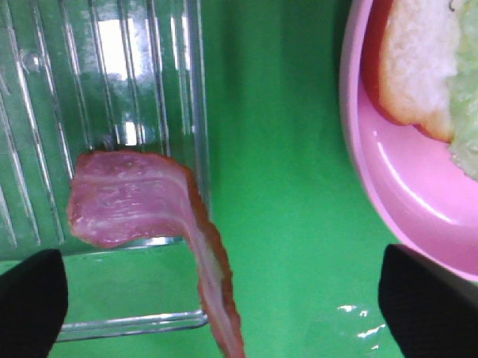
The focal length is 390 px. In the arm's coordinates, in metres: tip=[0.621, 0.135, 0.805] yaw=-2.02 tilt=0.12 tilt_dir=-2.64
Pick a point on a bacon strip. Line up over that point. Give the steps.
Bacon strip: pixel (130, 195)
Spot straight below the gripper: (222, 274)
Error right in the picture: about -0.035 m
Error up in the picture: about -0.008 m (measured parallel to the ground, though from here the point appears above the landing spot)
Picture right, in the arm's axes = (cos(yaw), sin(yaw)) = (cos(-2.02), sin(-2.02)) = (-0.434, -0.901)
Picture up, in the arm's axes = (-sin(yaw), cos(yaw)) = (0.901, -0.434)
Move = error right * picture right + error up * picture up = -0.035 * (-0.434, -0.901) + (-0.008) * (0.901, -0.434) = (0.008, 0.035) m
Target = tip + move = (0.621, 0.135) + (0.008, 0.035) = (0.629, 0.170) m
Distance to move = sqrt(0.008^2 + 0.035^2) = 0.036 m
Lined up to begin with (within 0.02 m)? 0.036 >= 0.02, so no
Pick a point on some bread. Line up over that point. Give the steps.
Bread: pixel (411, 35)
Spot straight below the gripper: (222, 274)
Error right in the picture: about 0.075 m
Error up in the picture: about 0.066 m
Picture right, in the arm's axes = (cos(yaw), sin(yaw)) = (cos(-2.02), sin(-2.02)) = (-0.434, -0.901)
Picture up, in the arm's axes = (-sin(yaw), cos(yaw)) = (0.901, -0.434)
Move = error right * picture right + error up * picture up = 0.075 * (-0.434, -0.901) + 0.066 * (0.901, -0.434) = (0.027, -0.096) m
Target = tip + move = (0.621, 0.135) + (0.027, -0.096) = (0.648, 0.039) m
Distance to move = sqrt(0.027^2 + (-0.096)^2) = 0.100 m
Lined up to begin with (within 0.02 m)? 0.100 >= 0.02, so no
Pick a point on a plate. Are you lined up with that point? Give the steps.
Plate: pixel (420, 194)
Spot straight below the gripper: (222, 274)
Error right in the picture: about 0.104 m
Error up in the picture: about -0.008 m (measured parallel to the ground, though from here the point appears above the landing spot)
Picture right, in the arm's axes = (cos(yaw), sin(yaw)) = (cos(-2.02), sin(-2.02)) = (-0.434, -0.901)
Picture up, in the arm's axes = (-sin(yaw), cos(yaw)) = (0.901, -0.434)
Move = error right * picture right + error up * picture up = 0.104 * (-0.434, -0.901) + (-0.008) * (0.901, -0.434) = (-0.052, -0.090) m
Target = tip + move = (0.621, 0.135) + (-0.052, -0.090) = (0.569, 0.045) m
Distance to move = sqrt((-0.052)^2 + (-0.090)^2) = 0.104 m
Lined up (within 0.02 m)? 0.104 >= 0.02, so no
